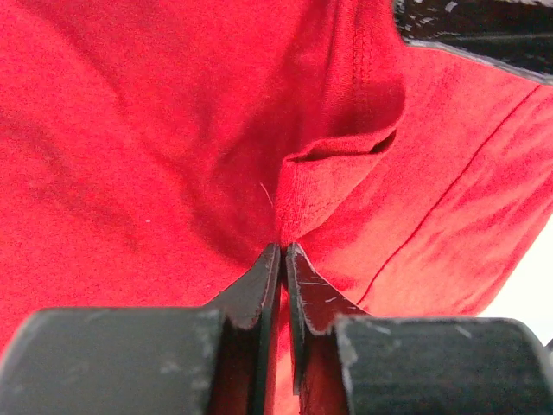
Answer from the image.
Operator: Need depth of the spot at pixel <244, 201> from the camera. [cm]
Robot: approx. 16.3 cm
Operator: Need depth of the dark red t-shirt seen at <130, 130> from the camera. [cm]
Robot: approx. 13.9 cm
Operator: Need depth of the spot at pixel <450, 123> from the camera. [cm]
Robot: approx. 17.6 cm
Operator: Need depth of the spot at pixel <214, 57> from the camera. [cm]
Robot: approx. 13.9 cm
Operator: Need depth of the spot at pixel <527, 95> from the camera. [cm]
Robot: approx. 18.8 cm
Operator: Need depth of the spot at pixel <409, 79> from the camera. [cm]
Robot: approx. 15.8 cm
